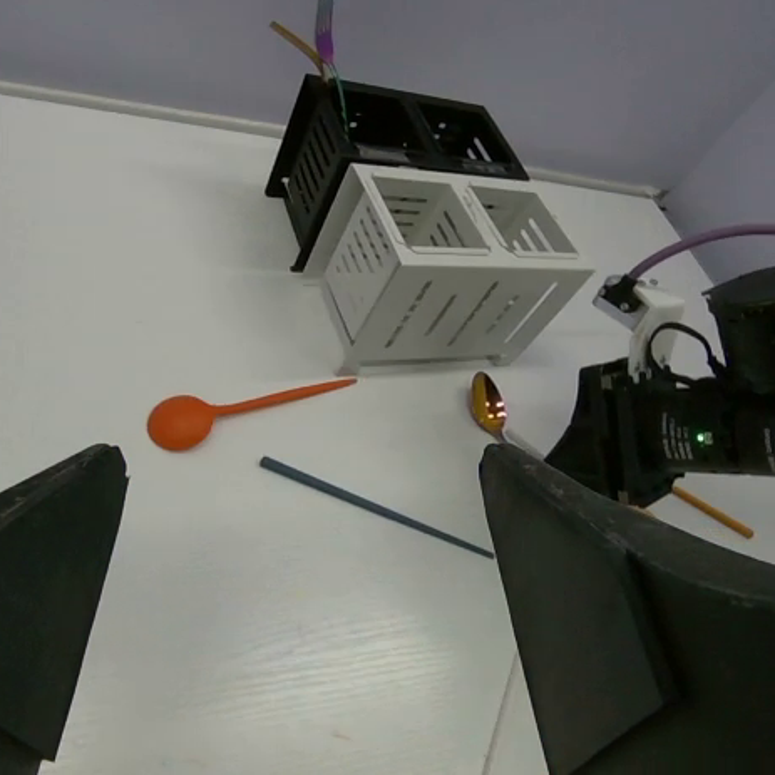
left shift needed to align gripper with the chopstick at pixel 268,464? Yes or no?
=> Yes.
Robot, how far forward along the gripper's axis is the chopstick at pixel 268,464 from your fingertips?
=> Estimated 6.5 in.
